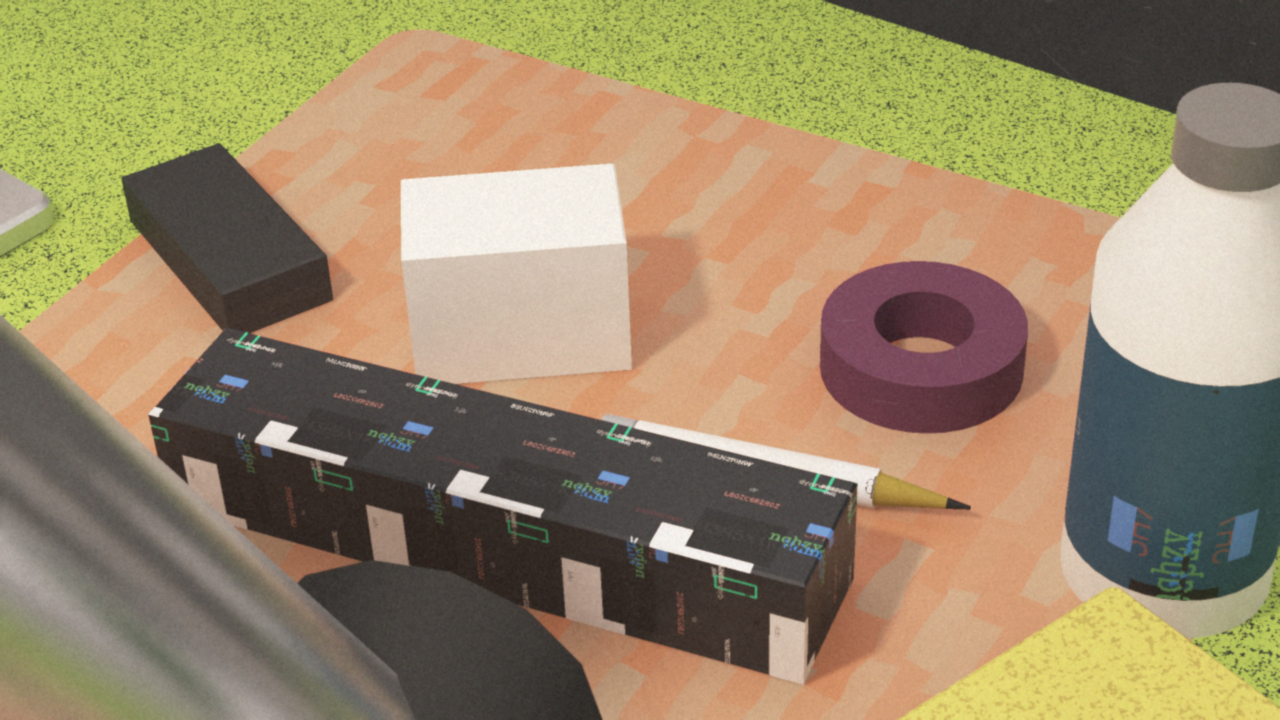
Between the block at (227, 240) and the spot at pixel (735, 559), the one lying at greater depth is the block at (227, 240).
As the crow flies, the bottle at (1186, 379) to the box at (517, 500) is 18.4 cm.
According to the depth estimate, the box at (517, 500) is 61.0 cm from the camera.
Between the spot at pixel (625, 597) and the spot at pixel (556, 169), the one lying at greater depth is the spot at pixel (556, 169).
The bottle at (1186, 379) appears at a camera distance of 55.9 cm.
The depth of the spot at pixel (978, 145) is 81.4 cm.
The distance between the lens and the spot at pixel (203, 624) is 42.7 cm.
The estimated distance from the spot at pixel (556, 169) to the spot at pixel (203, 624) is 31.5 cm.
